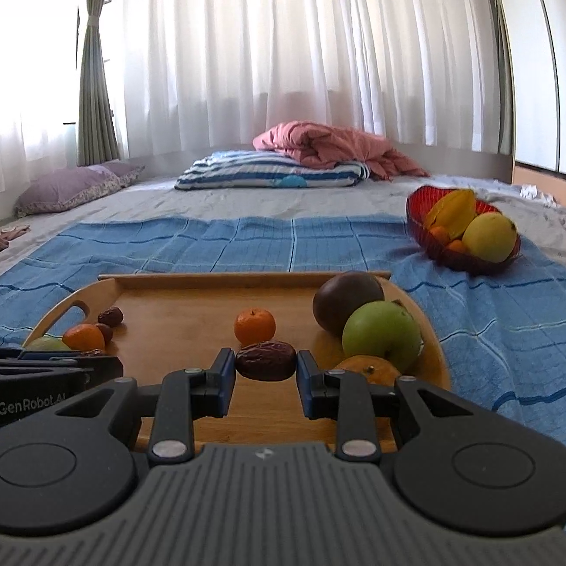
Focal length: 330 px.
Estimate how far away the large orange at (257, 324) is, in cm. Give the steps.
True size ≈ 3.7 cm
Opposite edges: (234, 330), (275, 320)
Size in pixels = √((275 − 234)² + (330 − 320)²) = 42 px
Distance = focal length × true size / size in pixels = 330 × 3.7 / 42 = 29.1 cm
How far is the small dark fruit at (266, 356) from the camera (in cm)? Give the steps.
True size ≈ 1.8 cm
Opposite edges: (266, 341), (266, 381)
Size in pixels = 381 − 341 = 40 px
Distance = focal length × true size / size in pixels = 330 × 1.8 / 40 = 14.8 cm
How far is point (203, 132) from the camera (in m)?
1.597
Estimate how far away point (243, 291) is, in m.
0.389
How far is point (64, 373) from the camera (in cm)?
10.1
